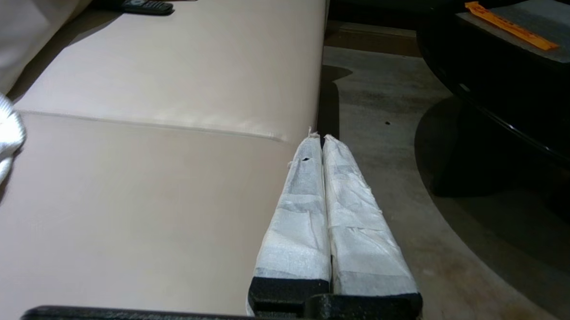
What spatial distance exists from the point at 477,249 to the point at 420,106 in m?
0.664

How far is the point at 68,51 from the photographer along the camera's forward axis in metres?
0.620

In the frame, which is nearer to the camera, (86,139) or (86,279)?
(86,279)

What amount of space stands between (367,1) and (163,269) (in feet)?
6.004

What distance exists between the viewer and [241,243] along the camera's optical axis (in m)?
0.338

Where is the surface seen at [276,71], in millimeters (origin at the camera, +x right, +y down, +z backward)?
(-16, -169, -598)

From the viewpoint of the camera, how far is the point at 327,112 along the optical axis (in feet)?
4.041

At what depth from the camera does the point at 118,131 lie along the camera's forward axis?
47.3 cm

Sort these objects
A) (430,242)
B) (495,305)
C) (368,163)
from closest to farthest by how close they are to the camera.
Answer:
(495,305) < (430,242) < (368,163)

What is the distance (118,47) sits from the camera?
2.080 feet

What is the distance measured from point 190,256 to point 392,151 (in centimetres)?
92.0

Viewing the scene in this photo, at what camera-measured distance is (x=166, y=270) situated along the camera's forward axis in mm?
310

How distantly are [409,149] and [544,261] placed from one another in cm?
49.6

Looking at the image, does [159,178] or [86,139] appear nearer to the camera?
[159,178]

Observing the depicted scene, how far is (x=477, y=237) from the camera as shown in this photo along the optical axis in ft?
2.851

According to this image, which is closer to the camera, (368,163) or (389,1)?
(368,163)

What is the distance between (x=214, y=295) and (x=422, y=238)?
2.353 feet

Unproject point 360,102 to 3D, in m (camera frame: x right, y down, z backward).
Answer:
(0.315, -0.239, -1.300)

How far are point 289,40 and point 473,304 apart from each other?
29.59 inches

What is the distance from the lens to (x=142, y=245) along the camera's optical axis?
328 mm

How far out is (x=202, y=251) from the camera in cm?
32.7

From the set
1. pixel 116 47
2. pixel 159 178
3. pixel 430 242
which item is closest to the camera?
pixel 159 178

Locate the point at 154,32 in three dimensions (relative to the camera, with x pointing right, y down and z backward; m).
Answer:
(-0.281, -0.274, -0.677)
